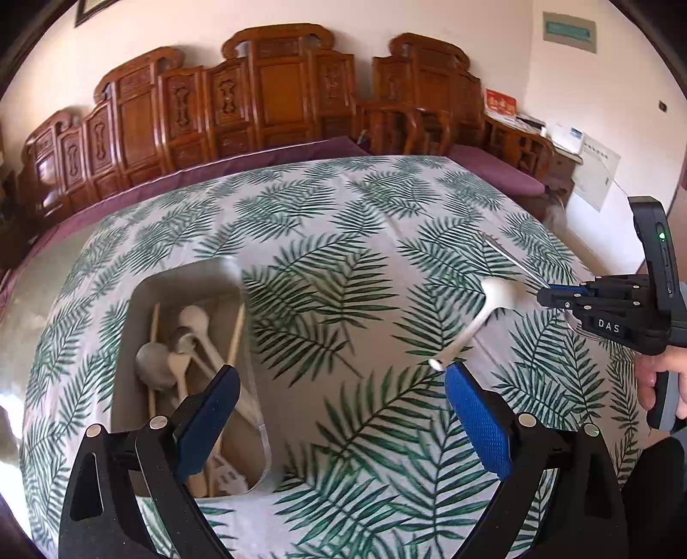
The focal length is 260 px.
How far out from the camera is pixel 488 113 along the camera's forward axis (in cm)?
116.6

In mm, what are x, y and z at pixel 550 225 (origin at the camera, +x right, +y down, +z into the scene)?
(1332, -435, 1273)

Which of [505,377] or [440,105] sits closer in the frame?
[505,377]

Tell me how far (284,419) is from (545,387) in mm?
251

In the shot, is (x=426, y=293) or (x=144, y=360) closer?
(x=144, y=360)

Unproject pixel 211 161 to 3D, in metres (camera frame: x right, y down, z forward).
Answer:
(-0.596, -0.594, 0.987)

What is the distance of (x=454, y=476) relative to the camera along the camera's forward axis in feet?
0.499

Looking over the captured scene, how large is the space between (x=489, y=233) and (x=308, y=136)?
1.003m

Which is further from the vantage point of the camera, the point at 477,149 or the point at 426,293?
the point at 477,149

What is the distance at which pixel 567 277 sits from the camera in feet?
1.025

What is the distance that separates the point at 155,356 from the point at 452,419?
26.1 centimetres

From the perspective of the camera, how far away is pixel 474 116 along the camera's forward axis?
1163mm

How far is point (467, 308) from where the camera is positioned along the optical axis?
268 mm

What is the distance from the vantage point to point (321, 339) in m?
0.241

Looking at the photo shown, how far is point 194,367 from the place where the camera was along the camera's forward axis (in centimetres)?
20.2

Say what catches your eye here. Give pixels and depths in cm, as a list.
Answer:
- tray [142, 301]: 21.0 cm

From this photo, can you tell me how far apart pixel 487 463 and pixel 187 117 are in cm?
136.1

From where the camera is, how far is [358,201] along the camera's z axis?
42.6 centimetres
